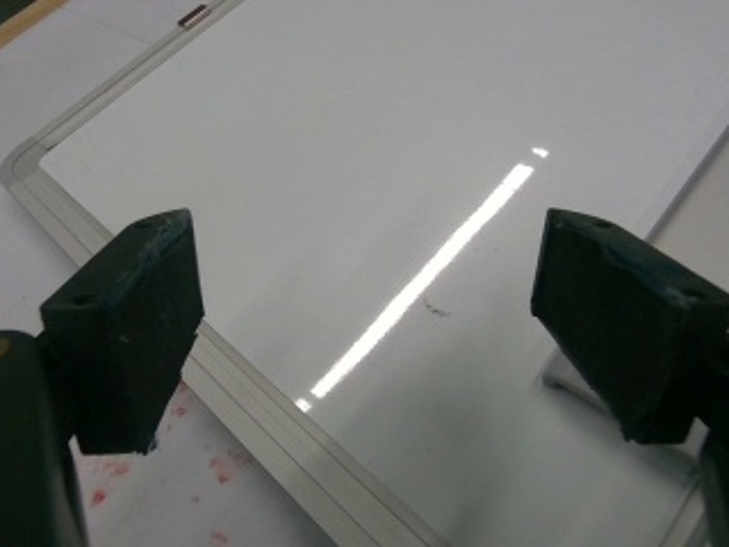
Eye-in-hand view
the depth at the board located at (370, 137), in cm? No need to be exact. 19 centimetres
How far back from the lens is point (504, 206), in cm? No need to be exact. 16 centimetres
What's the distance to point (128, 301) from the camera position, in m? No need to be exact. 0.08 metres
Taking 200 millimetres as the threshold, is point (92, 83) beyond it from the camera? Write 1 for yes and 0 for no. 1
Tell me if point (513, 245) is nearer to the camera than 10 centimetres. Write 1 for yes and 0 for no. 0
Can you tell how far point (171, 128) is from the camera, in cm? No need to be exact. 22 centimetres
